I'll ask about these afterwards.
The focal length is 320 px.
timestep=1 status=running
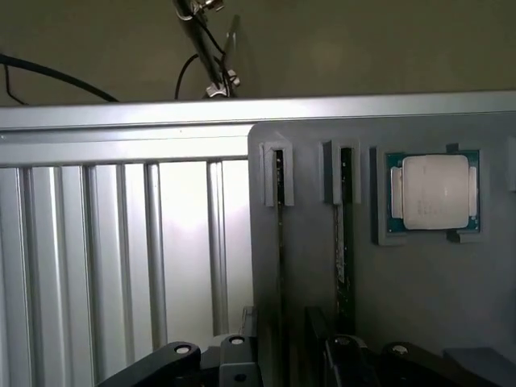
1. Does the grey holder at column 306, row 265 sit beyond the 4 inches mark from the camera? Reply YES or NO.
YES.
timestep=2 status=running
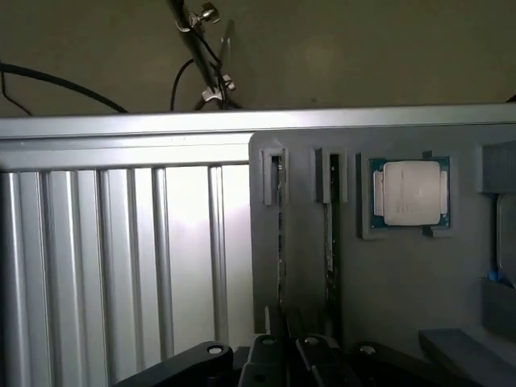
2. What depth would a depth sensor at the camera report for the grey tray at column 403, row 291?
I'd estimate 8.6 inches.
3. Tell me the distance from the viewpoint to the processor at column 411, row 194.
8.0 inches.
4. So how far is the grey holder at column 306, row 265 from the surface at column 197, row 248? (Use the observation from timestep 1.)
I'd say 2.7 inches.
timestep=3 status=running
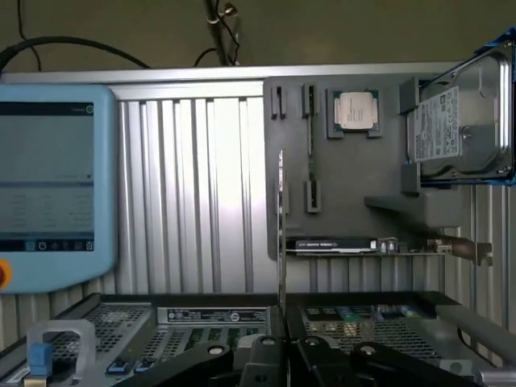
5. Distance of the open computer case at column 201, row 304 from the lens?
Approximately 14.6 inches.
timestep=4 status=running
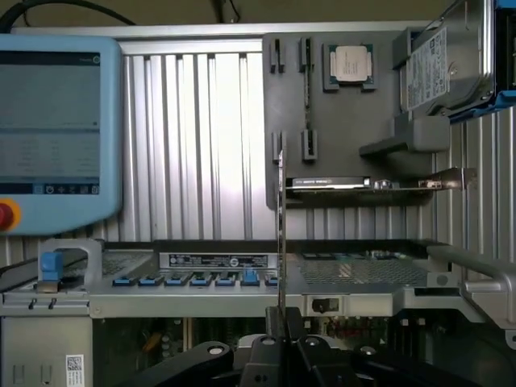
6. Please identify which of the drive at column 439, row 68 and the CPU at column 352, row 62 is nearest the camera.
The drive is nearer the lens.
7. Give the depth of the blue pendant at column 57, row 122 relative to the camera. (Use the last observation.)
14.3 inches.
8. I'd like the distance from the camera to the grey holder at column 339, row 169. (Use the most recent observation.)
Its depth is about 15.4 inches.
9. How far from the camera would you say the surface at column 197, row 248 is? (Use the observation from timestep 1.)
Roughly 8.0 inches from the viewpoint.
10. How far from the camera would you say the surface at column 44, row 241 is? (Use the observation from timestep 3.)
It's about 13.6 inches away.
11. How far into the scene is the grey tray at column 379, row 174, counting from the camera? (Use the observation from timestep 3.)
Its depth is about 14.8 inches.
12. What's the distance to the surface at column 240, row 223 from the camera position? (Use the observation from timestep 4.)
The depth is 15.8 inches.
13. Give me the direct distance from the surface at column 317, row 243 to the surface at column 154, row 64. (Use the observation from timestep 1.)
It comes to 42.2 inches.
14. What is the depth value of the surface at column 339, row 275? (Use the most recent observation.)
11.3 inches or so.
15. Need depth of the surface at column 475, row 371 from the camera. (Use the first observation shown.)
The camera is 6.8 inches from the surface at column 475, row 371.
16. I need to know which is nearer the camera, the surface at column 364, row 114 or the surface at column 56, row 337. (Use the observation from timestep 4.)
Looks like the surface at column 56, row 337.
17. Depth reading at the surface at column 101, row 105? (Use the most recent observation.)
It's about 14.1 inches away.
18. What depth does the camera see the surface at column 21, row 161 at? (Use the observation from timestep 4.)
Roughly 14.2 inches from the viewpoint.
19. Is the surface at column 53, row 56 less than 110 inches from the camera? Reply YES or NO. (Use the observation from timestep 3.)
YES.
